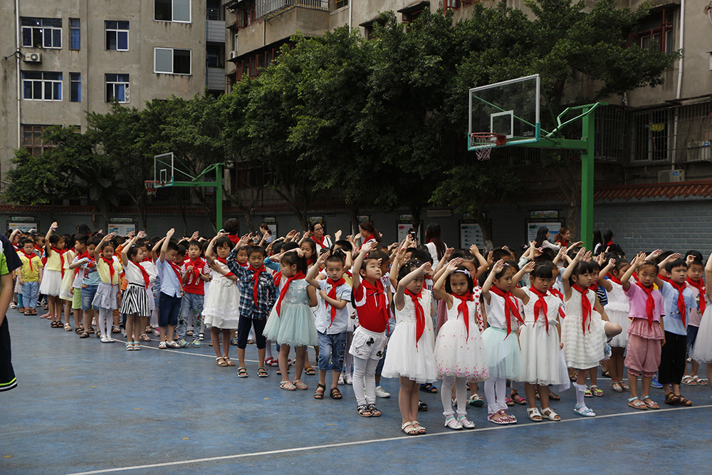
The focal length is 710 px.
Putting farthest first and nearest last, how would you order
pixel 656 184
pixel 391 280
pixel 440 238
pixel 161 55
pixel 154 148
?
1. pixel 161 55
2. pixel 154 148
3. pixel 656 184
4. pixel 440 238
5. pixel 391 280

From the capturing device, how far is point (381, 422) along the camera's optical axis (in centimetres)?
620

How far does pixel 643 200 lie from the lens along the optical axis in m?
16.5

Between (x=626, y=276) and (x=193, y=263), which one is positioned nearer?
(x=626, y=276)

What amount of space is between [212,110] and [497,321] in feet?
78.7

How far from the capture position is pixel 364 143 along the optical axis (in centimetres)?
1862

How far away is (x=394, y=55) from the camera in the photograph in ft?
59.0

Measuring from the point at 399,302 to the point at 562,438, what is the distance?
1695 mm

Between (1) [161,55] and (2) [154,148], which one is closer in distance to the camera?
(2) [154,148]

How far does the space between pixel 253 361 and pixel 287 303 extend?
83.1 inches

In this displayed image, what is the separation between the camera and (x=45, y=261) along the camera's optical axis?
45.2 feet

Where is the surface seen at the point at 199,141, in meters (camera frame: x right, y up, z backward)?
(-6.20, 3.79, -28.17)

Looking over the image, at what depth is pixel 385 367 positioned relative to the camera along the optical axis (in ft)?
19.2

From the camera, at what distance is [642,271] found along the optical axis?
7113 millimetres

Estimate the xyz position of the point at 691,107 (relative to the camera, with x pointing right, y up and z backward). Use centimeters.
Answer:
(778, 302, -1655)

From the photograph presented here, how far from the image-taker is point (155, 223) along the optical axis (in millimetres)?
36125

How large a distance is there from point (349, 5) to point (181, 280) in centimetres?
1874

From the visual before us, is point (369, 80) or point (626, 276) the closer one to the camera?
point (626, 276)

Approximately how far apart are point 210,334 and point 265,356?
3.45m

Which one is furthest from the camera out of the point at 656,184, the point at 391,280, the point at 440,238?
the point at 656,184

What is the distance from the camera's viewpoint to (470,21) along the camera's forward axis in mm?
17875

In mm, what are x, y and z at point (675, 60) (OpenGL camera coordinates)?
(7438, 4129, -16625)

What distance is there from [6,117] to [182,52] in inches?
359
